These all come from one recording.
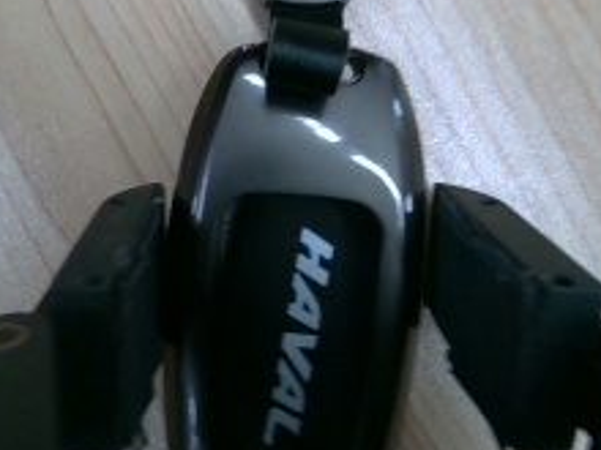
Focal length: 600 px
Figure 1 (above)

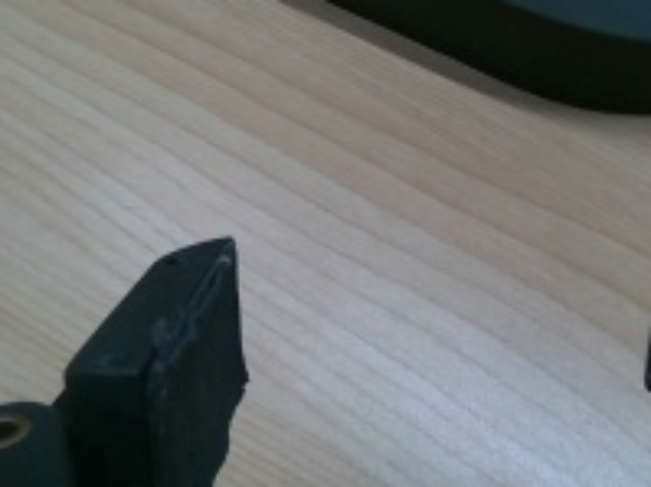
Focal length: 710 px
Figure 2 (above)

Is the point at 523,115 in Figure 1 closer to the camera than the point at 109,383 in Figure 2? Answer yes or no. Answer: No.
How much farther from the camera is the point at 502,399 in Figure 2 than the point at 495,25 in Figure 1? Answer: 55 millimeters.
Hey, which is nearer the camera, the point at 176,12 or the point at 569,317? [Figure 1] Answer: The point at 569,317.
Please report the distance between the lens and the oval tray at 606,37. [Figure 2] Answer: 178 millimeters.
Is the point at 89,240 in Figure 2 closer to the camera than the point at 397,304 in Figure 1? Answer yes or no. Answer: No.
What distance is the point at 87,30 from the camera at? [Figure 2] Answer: 236 millimeters.
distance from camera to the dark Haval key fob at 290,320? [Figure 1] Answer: 81 millimeters.
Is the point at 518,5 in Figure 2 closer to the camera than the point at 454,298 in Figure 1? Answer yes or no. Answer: No.
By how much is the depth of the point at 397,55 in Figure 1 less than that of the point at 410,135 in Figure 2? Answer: 95 millimeters.
